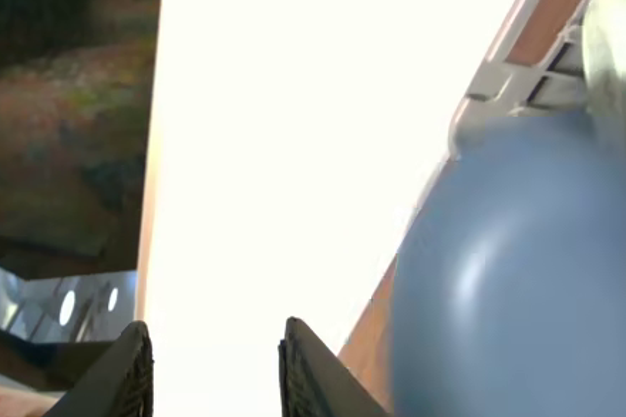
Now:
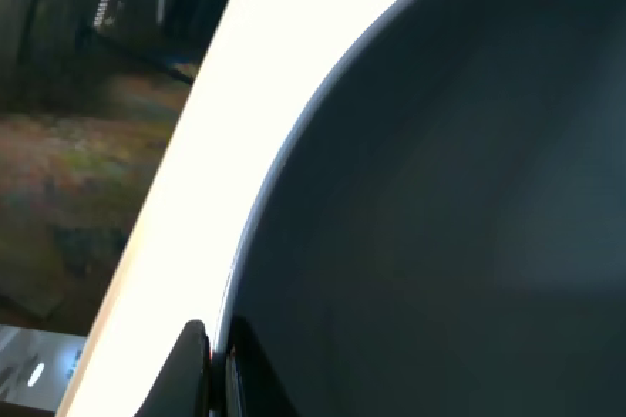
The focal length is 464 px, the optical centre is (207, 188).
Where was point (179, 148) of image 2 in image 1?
[171, 61]
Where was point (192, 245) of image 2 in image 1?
[213, 158]
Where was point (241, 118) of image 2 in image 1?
[227, 9]
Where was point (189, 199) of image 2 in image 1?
[197, 112]
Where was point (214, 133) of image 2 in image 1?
[202, 33]
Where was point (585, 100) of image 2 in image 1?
out of view
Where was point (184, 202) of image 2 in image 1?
[192, 117]
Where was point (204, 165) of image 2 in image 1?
[202, 72]
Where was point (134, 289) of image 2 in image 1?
[168, 216]
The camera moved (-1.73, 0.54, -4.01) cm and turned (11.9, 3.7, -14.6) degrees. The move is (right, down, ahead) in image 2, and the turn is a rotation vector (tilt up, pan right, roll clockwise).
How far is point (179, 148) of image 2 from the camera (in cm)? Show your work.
In image 1: (171, 61)
Lens distortion: small
Without the rotation = (171, 61) rotated by (-11.9, -3.7, 14.6) degrees = (163, 151)
Shift in x = 163 - 179 = -16 px
Pixels from centre = 163 - 207 = -44 px
Depth = (focal length * move right - pixels from centre * move ahead) / shift = (464 * (-1.73) - (-44) * (-4.01)) / (-16) = (-802.72 - 176.44) / (-16) = -979.16 / (-16) = 61.2 cm
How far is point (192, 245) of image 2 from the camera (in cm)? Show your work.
In image 1: (213, 158)
Lens distortion: small
Without the rotation = (213, 158) rotated by (-11.9, -3.7, 14.6) degrees = (178, 253)
Shift in x = 178 - 192 = -14 px
Pixels from centre = 178 - 207 = -29 px
Depth = (focal length * move right - pixels from centre * move ahead) / shift = (464 * (-1.73) - (-29) * (-4.01)) / (-14) = (-802.72 - 116.29) / (-14) = -919.01 / (-14) = 65.6 cm
